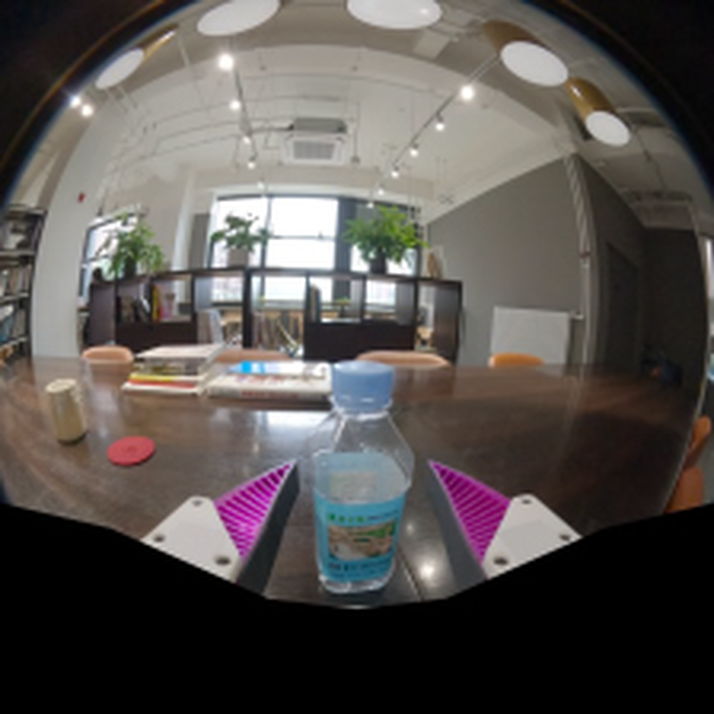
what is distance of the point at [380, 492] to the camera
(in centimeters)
Approximately 13 centimeters.

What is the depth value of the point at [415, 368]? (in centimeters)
Approximately 97 centimeters.

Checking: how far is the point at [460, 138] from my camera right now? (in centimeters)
Approximately 318 centimeters.

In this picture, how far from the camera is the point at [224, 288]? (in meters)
Approximately 5.49 meters.

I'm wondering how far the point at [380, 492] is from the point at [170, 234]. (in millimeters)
Approximately 6489 millimeters.

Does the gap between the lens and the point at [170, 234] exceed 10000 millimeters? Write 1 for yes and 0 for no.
0

